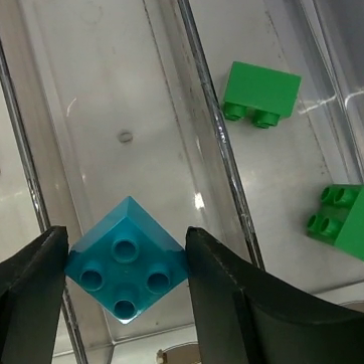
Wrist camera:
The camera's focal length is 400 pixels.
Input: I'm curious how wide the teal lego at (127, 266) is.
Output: 36 mm
